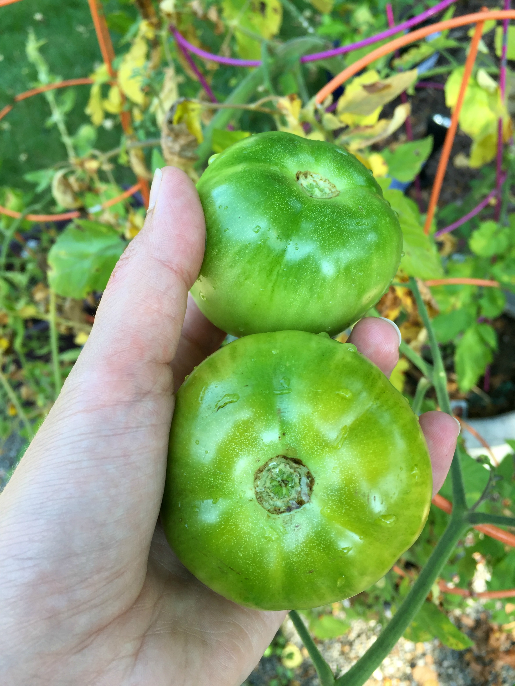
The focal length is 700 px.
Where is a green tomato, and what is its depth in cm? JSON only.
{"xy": [293, 471], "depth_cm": 22.0}
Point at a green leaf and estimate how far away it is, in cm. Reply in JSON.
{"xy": [414, 239], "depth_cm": 30.4}
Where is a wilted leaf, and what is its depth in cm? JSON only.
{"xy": [478, 113], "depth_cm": 36.6}
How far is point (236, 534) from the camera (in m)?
0.22
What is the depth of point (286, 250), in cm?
23.7
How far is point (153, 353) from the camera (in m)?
0.25
